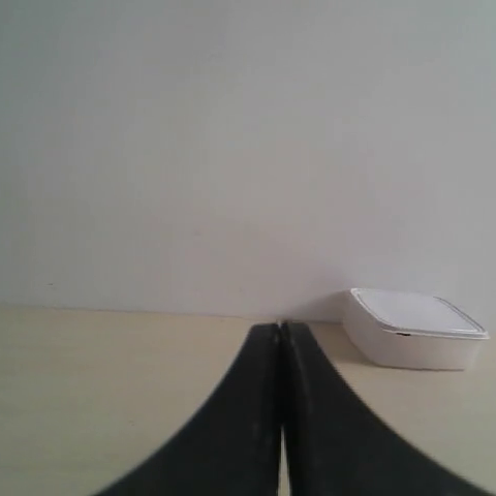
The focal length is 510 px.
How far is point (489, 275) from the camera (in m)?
0.85
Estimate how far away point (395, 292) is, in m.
0.82
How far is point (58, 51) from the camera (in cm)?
58.6
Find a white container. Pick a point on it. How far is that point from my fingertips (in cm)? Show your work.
Where the fingertips would meet: pixel (281, 360), depth: about 12.0 cm
White container: pixel (401, 330), depth: about 68.6 cm
Ahead = object depth - fingertip depth = 68.6 - 12.0 = 56.6 cm
Right of the fingertips: about 17.0 cm
Down from the fingertips: about 10.9 cm
Distance = sqrt(ahead^2 + right^2 + down^2) = sqrt(56.6^2 + 17.0^2 + 10.9^2) = 60.1 cm
